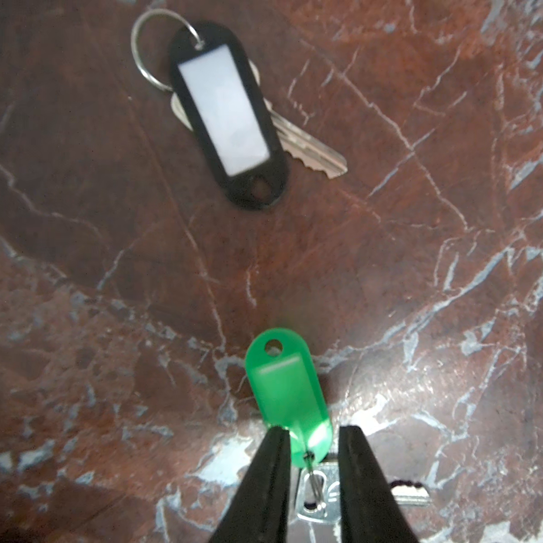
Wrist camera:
Prompt: Let's figure out how wide the green-tagged key at (285, 385) is.
A: 0.4 in B: 0.9 in
Response: B

Prompt: How far does the black-tagged key at (229, 112) sit from the green-tagged key at (285, 385)?
A: 3.2 in B: 6.4 in
Response: A

Prompt: How long is the green-tagged key at (285, 385) in actual size?
A: 1.4 in B: 2.8 in C: 4.0 in D: 2.0 in
Response: D

